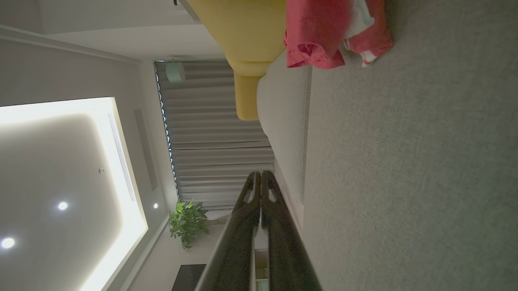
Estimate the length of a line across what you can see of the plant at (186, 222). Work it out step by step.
Real size ~ 69.6 cm
Edge pixels: (171, 236), (202, 209)
Apparent size = sqrt((202 - 171)**2 + (236 - 209)**2) = 41 px
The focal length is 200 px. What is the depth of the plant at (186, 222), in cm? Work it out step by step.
Depth = focal length * real size / apparent size = 200 * 69.6 / 41 = 339.5 cm
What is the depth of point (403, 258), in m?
0.145
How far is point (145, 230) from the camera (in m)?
3.210
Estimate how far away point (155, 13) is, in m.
1.484
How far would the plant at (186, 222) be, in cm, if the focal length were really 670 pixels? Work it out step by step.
Depth = focal length * real size / apparent size = 670 * 69.6 / 41 = 1137.4 cm
